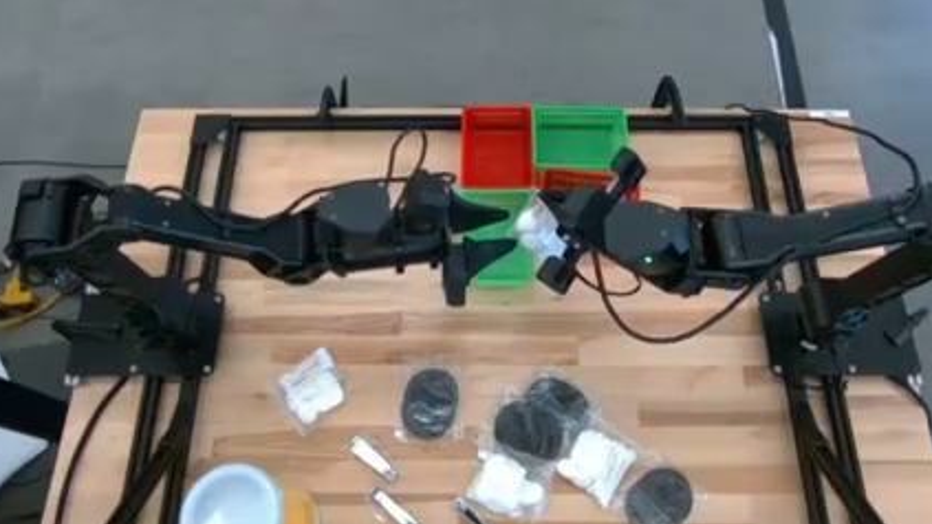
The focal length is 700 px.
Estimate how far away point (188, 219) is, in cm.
71.3
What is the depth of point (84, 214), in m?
0.721
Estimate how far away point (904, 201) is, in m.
0.665
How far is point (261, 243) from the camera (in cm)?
75.6
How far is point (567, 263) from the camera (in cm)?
78.5
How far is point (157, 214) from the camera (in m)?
0.694
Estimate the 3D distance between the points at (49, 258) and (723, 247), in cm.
66.0
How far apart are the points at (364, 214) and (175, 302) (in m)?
0.342
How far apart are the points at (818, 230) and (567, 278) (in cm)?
26.4
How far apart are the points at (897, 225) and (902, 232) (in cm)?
0.7
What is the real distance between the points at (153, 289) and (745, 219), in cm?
70.3
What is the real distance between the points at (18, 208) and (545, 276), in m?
0.535
